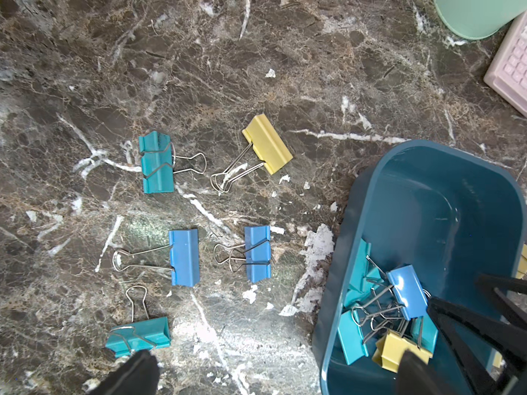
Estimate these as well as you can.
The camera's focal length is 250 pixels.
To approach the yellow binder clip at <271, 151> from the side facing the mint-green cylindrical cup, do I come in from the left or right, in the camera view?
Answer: Right
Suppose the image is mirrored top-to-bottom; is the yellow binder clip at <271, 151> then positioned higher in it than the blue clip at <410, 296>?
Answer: No
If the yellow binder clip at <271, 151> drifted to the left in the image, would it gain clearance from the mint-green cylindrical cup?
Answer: Yes
